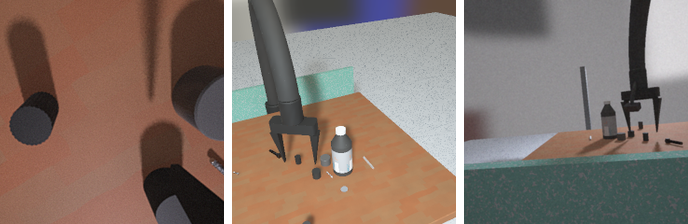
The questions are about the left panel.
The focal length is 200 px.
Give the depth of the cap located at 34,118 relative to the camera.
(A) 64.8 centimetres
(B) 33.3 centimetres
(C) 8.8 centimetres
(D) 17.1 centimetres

C

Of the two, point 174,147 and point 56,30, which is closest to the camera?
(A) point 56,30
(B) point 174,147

A

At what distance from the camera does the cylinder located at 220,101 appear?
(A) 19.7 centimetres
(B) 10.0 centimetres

B

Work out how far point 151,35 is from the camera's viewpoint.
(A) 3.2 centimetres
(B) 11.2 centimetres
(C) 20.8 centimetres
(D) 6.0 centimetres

B

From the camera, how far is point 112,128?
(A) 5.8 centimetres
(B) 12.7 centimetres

B

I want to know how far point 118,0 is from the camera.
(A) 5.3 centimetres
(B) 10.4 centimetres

B

